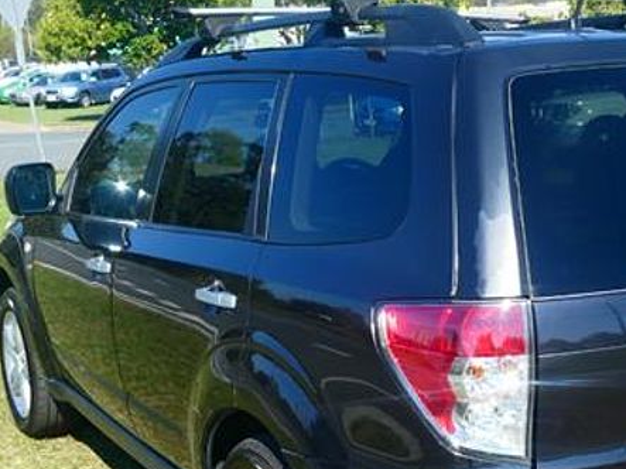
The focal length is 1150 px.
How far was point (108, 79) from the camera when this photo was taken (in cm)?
4863

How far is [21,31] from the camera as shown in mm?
14105

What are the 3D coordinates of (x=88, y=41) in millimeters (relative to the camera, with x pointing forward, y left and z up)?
(39914, 7257, 6323)

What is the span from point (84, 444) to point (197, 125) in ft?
7.23

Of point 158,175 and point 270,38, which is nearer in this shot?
point 158,175

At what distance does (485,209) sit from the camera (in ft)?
8.09

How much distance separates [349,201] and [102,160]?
2.04 meters

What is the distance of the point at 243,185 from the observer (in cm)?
338

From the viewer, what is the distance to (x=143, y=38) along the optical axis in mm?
38716

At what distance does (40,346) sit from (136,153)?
4.21 feet

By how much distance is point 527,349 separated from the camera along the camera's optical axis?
2356 millimetres

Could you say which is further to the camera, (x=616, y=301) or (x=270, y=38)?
(x=270, y=38)

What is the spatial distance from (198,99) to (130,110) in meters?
0.73

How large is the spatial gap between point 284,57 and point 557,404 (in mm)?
1474

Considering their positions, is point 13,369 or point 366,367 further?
point 13,369

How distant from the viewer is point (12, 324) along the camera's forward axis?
18.6 ft

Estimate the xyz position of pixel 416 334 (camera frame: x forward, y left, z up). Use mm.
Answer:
(2449, -219, -212)

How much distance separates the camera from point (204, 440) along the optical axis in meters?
3.37

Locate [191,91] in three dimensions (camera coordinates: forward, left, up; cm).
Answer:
(396, 39, 47)

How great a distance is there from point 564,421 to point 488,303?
0.99ft

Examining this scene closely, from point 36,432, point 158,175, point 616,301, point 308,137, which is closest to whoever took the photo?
point 616,301

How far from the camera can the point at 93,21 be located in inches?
1575

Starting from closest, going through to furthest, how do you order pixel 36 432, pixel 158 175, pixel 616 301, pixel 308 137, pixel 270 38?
pixel 616 301 → pixel 308 137 → pixel 158 175 → pixel 36 432 → pixel 270 38
